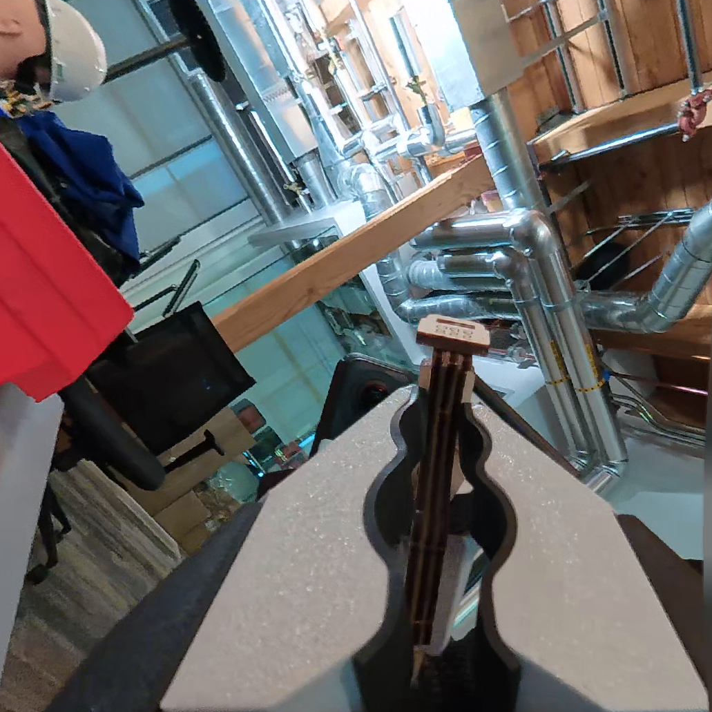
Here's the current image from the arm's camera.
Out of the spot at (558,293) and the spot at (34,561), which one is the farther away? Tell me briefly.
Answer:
The spot at (558,293) sits farther back.
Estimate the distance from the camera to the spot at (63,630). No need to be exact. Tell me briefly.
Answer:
Looks like 2.0 m.
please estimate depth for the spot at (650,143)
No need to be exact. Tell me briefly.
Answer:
Its depth is about 3.0 m.
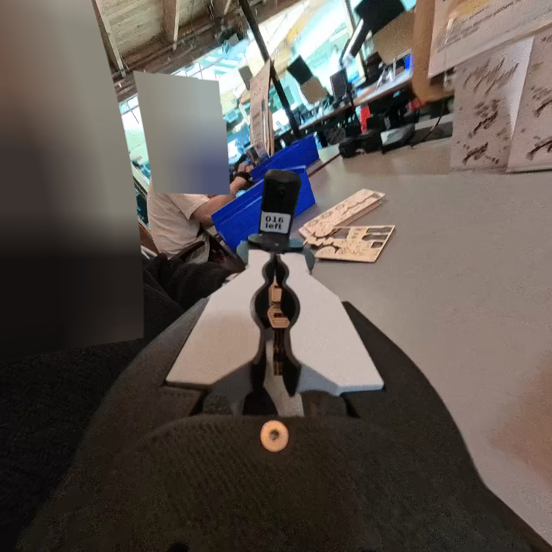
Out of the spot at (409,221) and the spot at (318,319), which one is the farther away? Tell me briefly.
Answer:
The spot at (409,221) sits farther back.
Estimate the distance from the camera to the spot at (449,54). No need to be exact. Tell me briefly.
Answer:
Looks like 0.4 m.
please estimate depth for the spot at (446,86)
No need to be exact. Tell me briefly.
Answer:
Its depth is about 0.4 m.
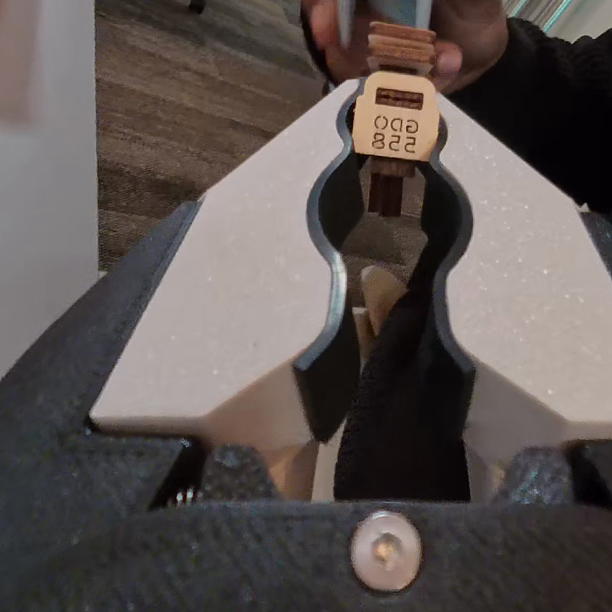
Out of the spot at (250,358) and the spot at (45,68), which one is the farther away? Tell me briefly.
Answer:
The spot at (45,68) sits farther back.
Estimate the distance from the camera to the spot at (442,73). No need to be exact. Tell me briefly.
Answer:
Looks like 0.2 m.
